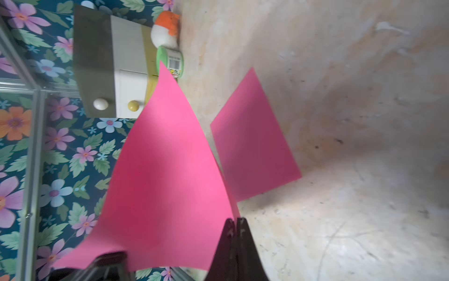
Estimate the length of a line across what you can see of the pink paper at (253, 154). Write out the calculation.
Actual size ≈ 14.3 cm
Edge pixels: (228, 99), (269, 190)
Size in the image = √((269 − 228)² + (190 − 99)²) = 100 px
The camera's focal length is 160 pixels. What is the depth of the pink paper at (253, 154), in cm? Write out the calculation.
Depth = focal length × actual size ÷ size in the image = 160 × 14.3 ÷ 100 = 22.9 cm
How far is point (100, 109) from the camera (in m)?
0.444
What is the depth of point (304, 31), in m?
0.153
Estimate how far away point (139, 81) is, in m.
0.407
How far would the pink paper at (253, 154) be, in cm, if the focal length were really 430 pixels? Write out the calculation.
Depth = focal length × actual size ÷ size in the image = 430 × 14.3 ÷ 100 = 61.5 cm
